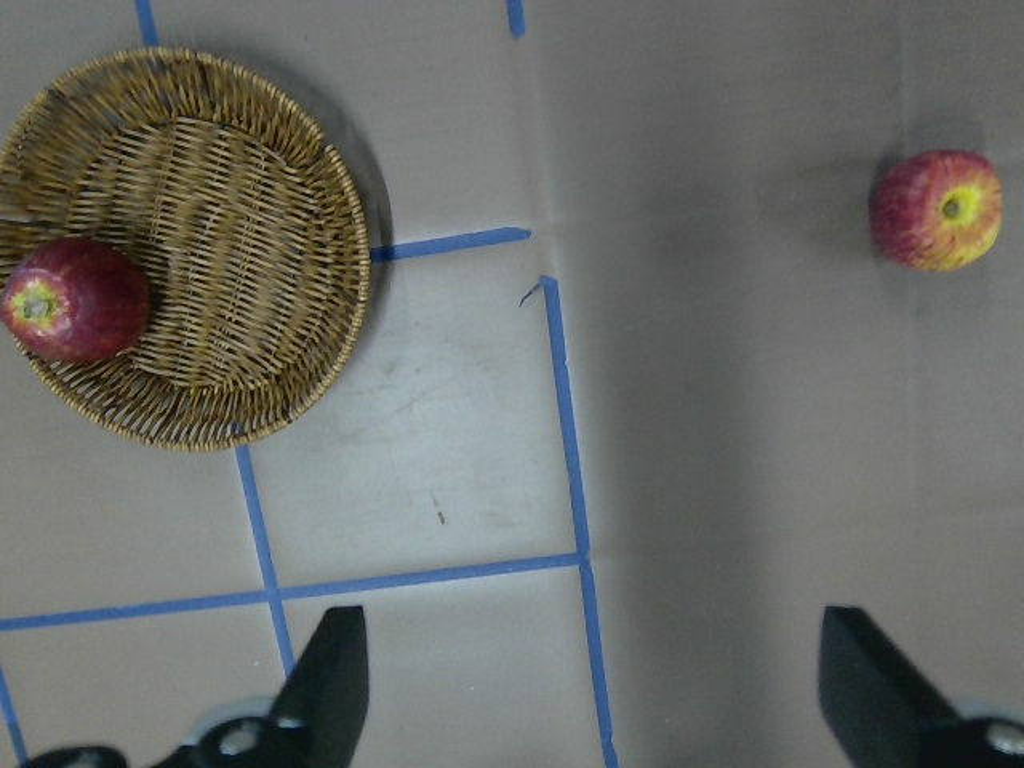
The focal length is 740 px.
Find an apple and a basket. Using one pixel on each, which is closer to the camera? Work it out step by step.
Apple: at (76, 296), depth: about 43.9 cm
Basket: at (168, 156), depth: about 49.0 cm
Comparison: 43.9 < 49.0
Closer to the camera: apple
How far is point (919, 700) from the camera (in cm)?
11.2
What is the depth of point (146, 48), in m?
0.444
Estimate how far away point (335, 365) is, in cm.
48.3
